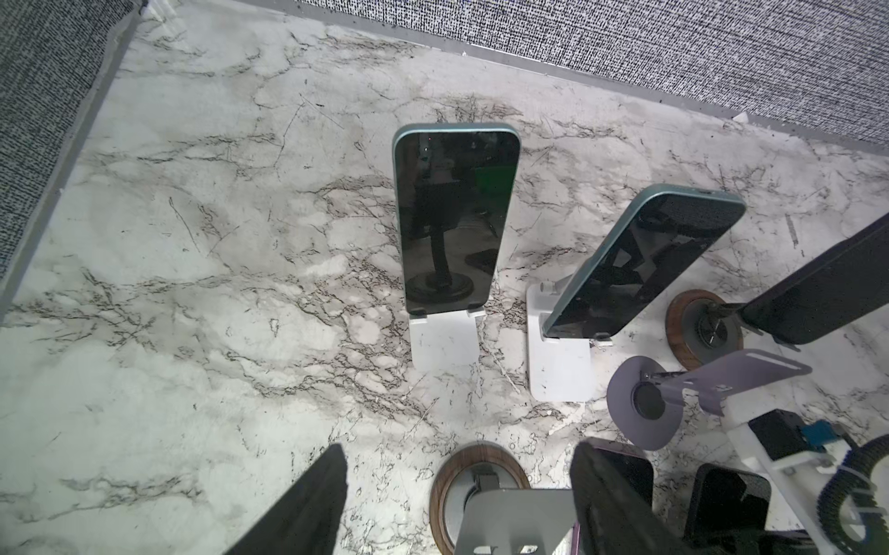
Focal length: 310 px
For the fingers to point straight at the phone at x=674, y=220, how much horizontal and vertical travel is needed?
12.6 centimeters to the right; 3.7 centimeters up
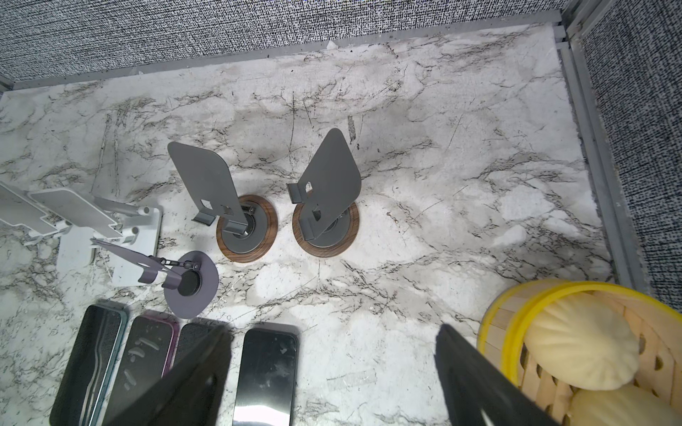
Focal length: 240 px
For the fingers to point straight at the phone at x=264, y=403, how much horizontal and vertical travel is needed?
8.4 centimeters to the left; 23.8 centimeters down
